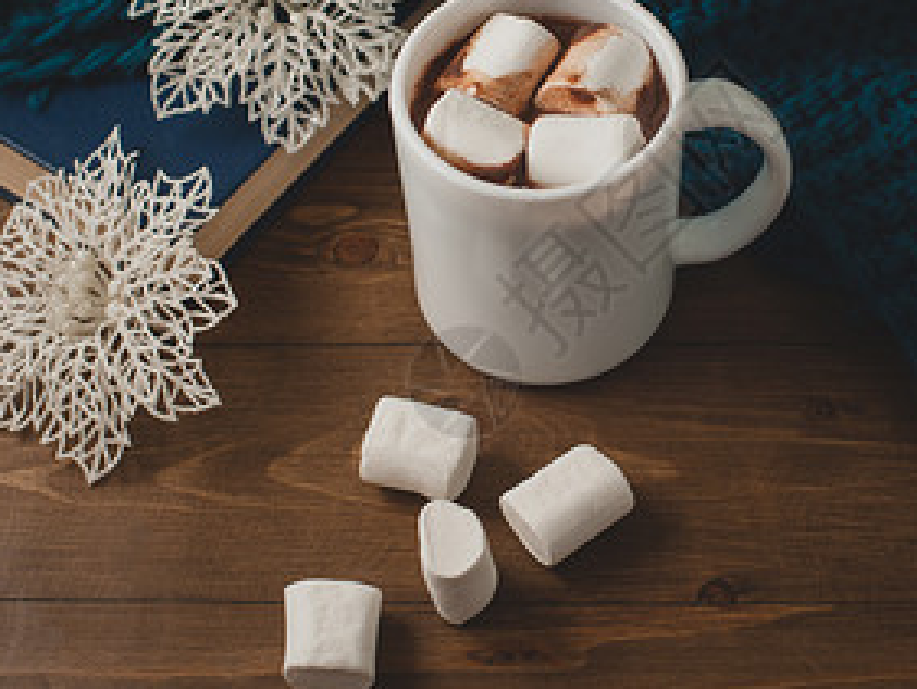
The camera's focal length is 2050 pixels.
The distance separating the hot chocolate in mug at 579,233 and the white marshmallow at 566,504 is roughly 7.8 cm.
The physical length of the white marshmallow at 566,504 comes to roughly 3.4 cm.
Side to side, the width of the mug handle at 761,187 is about 3.4 cm.
The estimated width of the white marshmallow at 566,504 is 2.4 cm.
